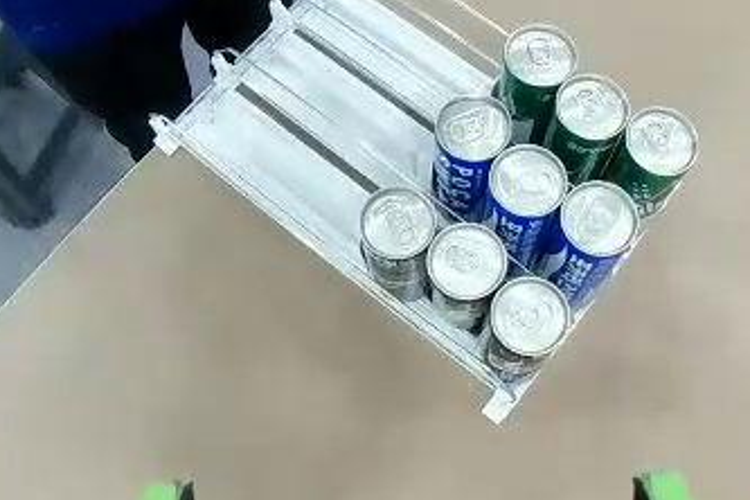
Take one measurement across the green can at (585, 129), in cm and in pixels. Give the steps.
Physical span ≈ 4.8 cm
Endpoints: (553, 122), (621, 137)
Apparent span = √((621 − 553)² + (137 − 122)²) = 70 px
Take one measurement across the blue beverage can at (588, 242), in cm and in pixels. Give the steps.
Physical span ≈ 4.4 cm
Endpoints: (559, 228), (620, 258)
Apparent span = √((620 − 559)² + (258 − 228)²) = 68 px
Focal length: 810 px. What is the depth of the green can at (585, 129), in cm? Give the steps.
Depth = focal length × physical span / apparent span = 810 × 4.8 / 70 = 55.5 cm
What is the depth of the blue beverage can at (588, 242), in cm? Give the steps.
Depth = focal length × physical span / apparent span = 810 × 4.4 / 68 = 52.4 cm
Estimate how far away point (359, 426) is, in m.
0.613
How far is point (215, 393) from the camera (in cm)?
62.2
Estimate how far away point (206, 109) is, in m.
0.694
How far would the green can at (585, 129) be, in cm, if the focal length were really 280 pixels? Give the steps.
Depth = focal length × physical span / apparent span = 280 × 4.8 / 70 = 19.2 cm
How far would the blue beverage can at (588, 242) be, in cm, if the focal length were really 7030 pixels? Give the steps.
Depth = focal length × physical span / apparent span = 7030 × 4.4 / 68 = 454.9 cm
